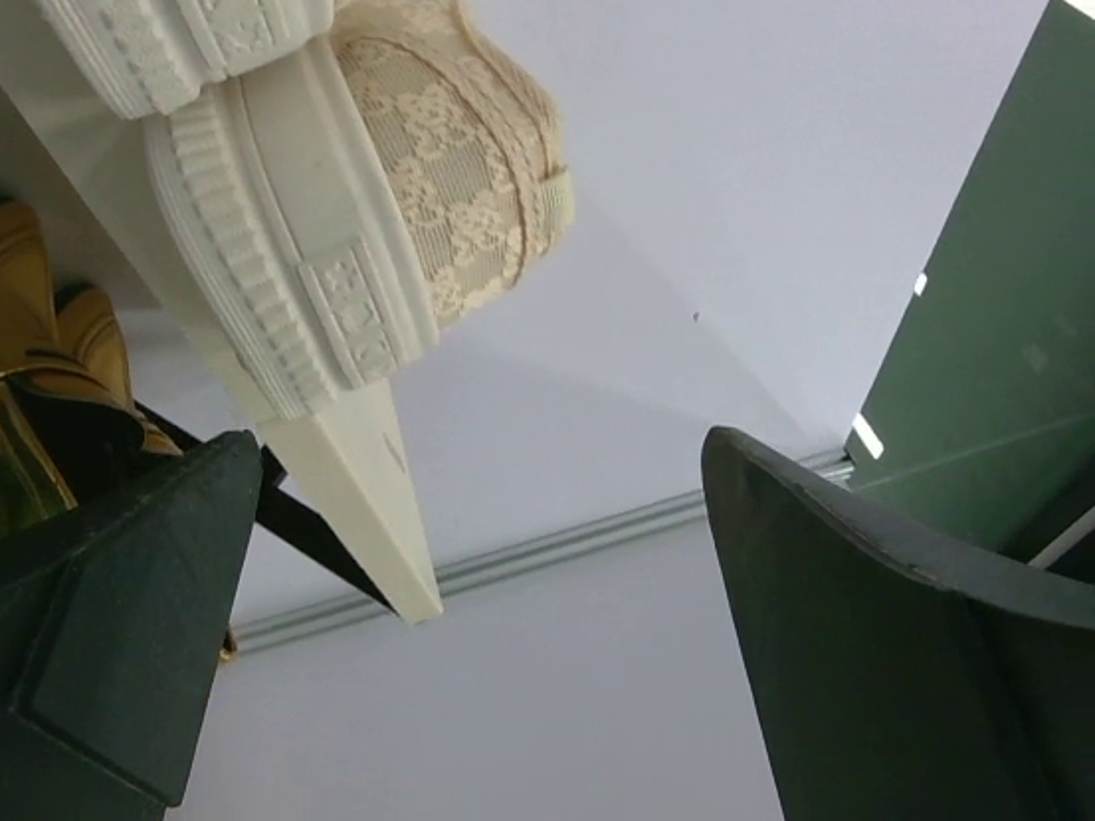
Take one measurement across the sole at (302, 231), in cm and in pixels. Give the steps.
True size ≈ 4.2 cm
Opposite edges: (197, 280), (391, 190)
Apparent size = √((391 − 197)² + (280 − 190)²) = 214 px
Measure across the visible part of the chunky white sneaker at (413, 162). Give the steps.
True size ≈ 8.6 cm
Opposite edges: (202, 285), (539, 89)
Apparent size = √((539 − 202)² + (285 − 89)²) = 390 px
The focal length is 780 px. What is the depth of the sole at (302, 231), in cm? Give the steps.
Distance = focal length × true size / apparent size = 780 × 4.2 / 214 = 15.3 cm
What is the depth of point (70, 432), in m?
0.356
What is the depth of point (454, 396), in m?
0.719
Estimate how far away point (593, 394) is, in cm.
76.5
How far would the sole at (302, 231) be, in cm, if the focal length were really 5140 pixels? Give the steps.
Distance = focal length × true size / apparent size = 5140 × 4.2 / 214 = 100.9 cm
